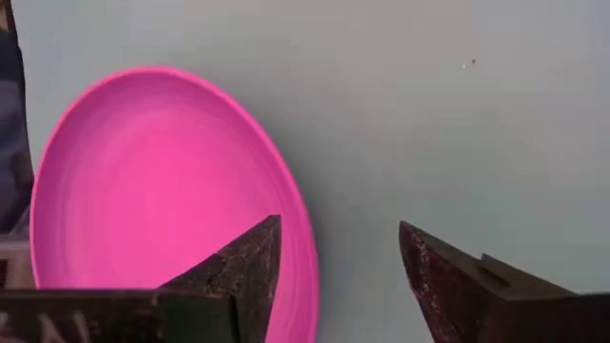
Which is closest to the camera between the spot at [539, 73] and the spot at [116, 212]?
[a] the spot at [539, 73]
[b] the spot at [116, 212]
a
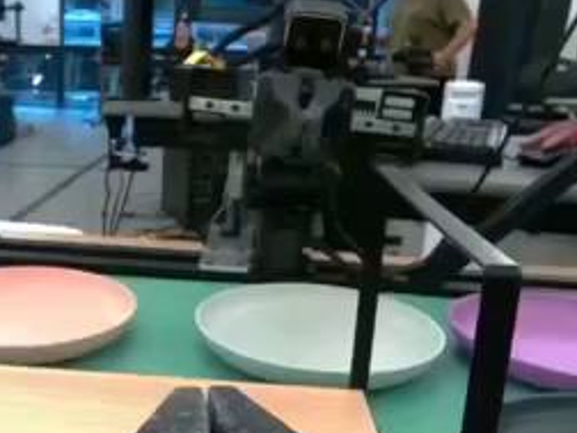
Which is closest to the camera between the spot at [230, 88] and the spot at [168, 90]?
[a] the spot at [168, 90]
[b] the spot at [230, 88]
b
